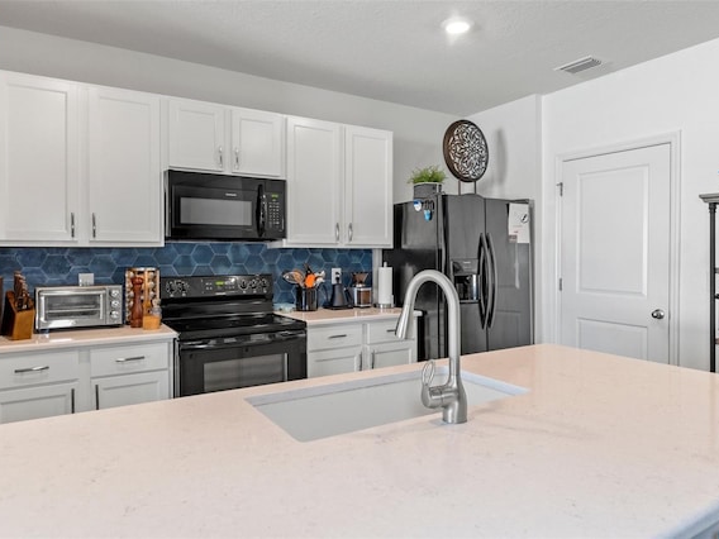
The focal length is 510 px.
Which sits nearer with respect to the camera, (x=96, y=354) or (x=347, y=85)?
(x=96, y=354)

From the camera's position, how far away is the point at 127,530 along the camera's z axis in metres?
0.75

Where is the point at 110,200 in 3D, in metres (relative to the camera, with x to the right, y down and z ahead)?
(-1.38, -0.38, 2.87)

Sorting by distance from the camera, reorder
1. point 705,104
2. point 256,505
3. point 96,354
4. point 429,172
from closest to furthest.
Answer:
point 256,505 < point 96,354 < point 705,104 < point 429,172

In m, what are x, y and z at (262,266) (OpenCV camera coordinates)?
(-0.69, -0.02, 3.68)

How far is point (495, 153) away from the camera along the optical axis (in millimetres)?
4453

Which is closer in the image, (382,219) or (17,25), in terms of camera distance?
(17,25)

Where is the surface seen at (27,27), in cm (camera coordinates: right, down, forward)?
(-187, -137, 294)

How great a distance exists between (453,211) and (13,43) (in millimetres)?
2855

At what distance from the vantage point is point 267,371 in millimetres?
2979

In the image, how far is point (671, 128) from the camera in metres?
3.25

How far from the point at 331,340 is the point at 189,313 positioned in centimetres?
94

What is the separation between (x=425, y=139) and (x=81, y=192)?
2793 millimetres

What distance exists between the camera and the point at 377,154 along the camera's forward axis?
3.81 meters

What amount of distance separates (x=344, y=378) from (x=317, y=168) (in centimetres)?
218

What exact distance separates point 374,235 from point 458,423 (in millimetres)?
2678

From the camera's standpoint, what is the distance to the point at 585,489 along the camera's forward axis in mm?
873

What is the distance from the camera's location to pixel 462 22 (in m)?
2.77

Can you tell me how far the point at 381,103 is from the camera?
426 cm

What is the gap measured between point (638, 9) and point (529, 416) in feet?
8.03

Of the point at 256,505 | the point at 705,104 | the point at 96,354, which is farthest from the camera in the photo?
the point at 705,104

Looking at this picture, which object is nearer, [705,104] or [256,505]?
[256,505]

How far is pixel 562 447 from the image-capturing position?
1060mm
